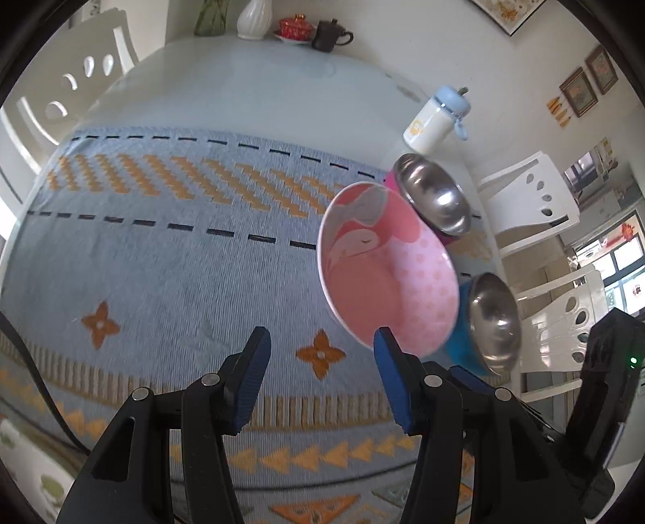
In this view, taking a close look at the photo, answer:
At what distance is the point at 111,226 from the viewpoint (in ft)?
0.583

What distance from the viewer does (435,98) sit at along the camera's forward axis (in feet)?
1.033

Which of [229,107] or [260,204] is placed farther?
[229,107]

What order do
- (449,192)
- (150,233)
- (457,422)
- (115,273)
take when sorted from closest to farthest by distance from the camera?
(457,422) < (115,273) < (150,233) < (449,192)

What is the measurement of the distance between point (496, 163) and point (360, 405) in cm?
128.2

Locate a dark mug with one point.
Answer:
(329,34)

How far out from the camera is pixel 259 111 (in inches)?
11.98

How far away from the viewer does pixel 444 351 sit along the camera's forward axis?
25.5 centimetres

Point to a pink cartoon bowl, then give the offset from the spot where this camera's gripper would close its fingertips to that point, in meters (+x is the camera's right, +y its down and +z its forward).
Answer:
[386, 265], offset (0.071, -0.038, 0.125)

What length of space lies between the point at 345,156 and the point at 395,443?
0.358 m

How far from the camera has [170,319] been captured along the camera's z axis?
174mm

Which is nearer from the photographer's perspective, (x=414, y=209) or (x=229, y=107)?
(x=414, y=209)

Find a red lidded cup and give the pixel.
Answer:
(296, 28)

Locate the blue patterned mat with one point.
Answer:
[161, 258]

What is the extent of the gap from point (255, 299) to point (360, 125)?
0.346 metres

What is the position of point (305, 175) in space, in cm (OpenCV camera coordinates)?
(-1.7, -11.1, 28.1)

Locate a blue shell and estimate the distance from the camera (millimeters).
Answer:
(494, 318), 250 millimeters

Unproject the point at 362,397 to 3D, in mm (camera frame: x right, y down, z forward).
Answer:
(39, 118, 205)

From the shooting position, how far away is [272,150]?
11.02 inches

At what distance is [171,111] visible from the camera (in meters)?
0.253

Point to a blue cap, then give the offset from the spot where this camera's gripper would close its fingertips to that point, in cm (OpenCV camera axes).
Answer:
(453, 100), offset (21.8, -31.0, 16.1)

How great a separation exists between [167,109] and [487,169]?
1.297 m

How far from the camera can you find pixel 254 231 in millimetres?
231
